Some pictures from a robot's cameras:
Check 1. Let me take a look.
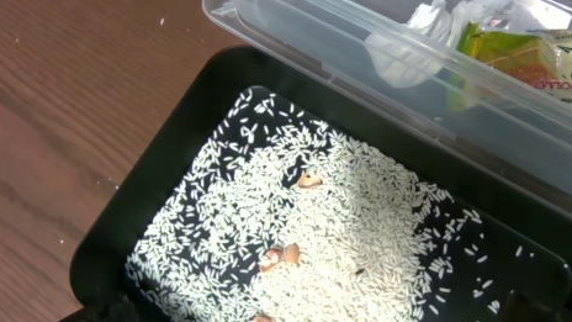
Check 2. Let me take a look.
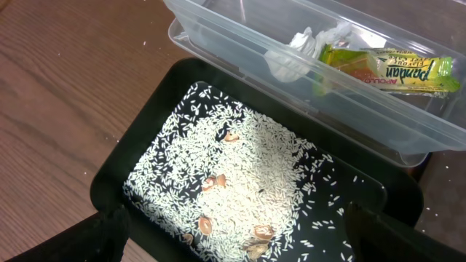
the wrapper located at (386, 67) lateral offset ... 161 mm to the right
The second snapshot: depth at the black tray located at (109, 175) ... 252 mm
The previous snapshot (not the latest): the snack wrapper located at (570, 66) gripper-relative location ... 161 mm to the right / 22 mm up / 183 mm forward
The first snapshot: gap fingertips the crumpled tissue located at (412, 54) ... 138 mm
